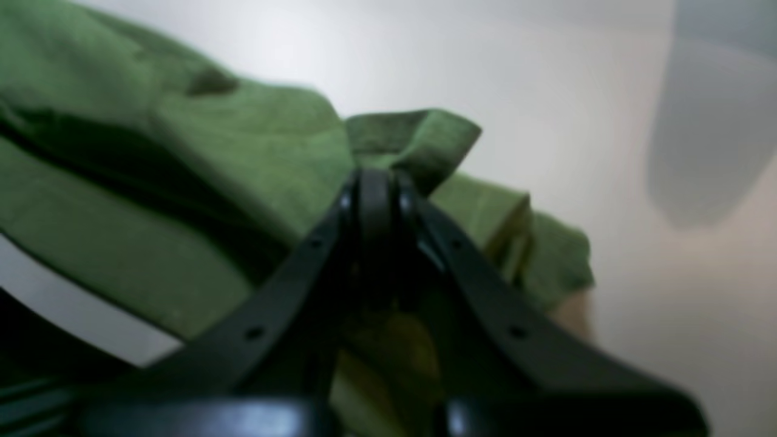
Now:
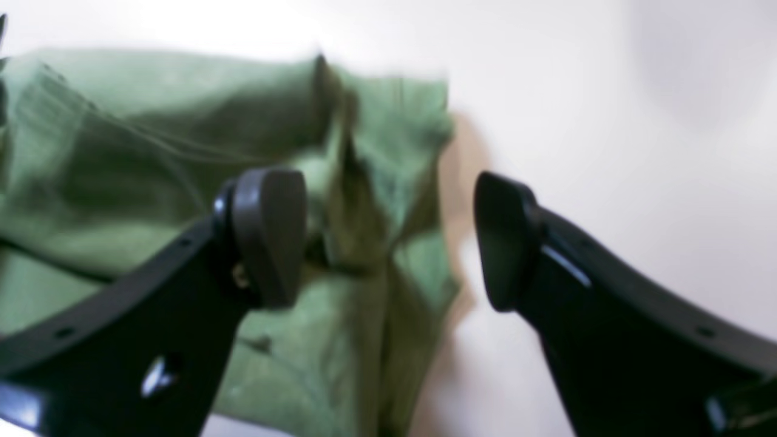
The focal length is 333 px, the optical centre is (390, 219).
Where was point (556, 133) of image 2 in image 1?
[586, 220]
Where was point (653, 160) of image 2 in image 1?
[638, 256]
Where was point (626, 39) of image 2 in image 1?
[638, 176]
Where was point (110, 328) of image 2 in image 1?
on the gripper
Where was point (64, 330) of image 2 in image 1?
on the gripper
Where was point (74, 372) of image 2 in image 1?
on the gripper
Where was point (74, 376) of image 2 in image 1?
on the gripper
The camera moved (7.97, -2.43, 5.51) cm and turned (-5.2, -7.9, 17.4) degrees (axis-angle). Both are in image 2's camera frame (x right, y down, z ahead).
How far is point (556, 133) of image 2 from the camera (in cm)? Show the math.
In image 1: (586, 220)
Lens distortion: small
Without the rotation = (586, 220) rotated by (5.2, 7.9, -17.4) degrees = (641, 116)
Shift in x = 641 - 556 = 85 px
Pixels from centre = 641 - 390 = 251 px
Depth = (focal length * move right - pixels from centre * move ahead) / shift = (333 * 7.97 - 251 * 5.51) / 85 = (2654.01 - 1383.01) / 85 = 1271 / 85 = 15.0 cm
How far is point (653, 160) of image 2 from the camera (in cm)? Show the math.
In image 1: (638, 256)
Lens distortion: small
Without the rotation = (638, 256) rotated by (5.2, 7.9, -17.4) degrees = (714, 136)
Shift in x = 714 - 653 = 61 px
Pixels from centre = 714 - 390 = 324 px
Depth = (focal length * move right - pixels from centre * move ahead) / shift = (333 * 7.97 - 324 * 5.51) / 61 = (2654.01 - 1785.24) / 61 = 868.77 / 61 = 14.2 cm
